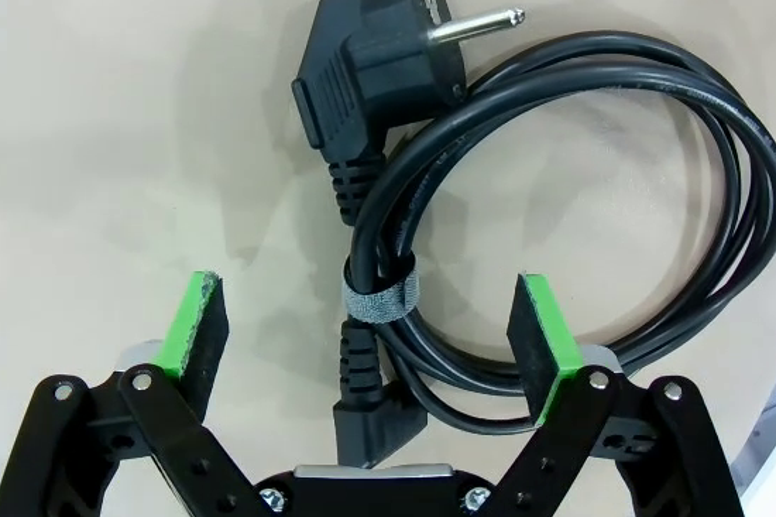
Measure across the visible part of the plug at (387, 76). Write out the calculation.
Actual span ≈ 3.6 cm
Edge pixels: (316, 13), (432, 116)
Span in the image = √((432 − 316)² + (116 − 13)²) = 155 px
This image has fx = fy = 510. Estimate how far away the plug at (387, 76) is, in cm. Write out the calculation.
Depth = focal length × actual span ÷ span in the image = 510 × 3.6 ÷ 155 = 11.8 cm
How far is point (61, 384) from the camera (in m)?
0.091
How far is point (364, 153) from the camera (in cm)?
12.2
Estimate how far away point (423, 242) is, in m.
0.156
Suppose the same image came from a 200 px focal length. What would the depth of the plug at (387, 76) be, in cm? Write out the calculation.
Depth = focal length × actual span ÷ span in the image = 200 × 3.6 ÷ 155 = 4.6 cm
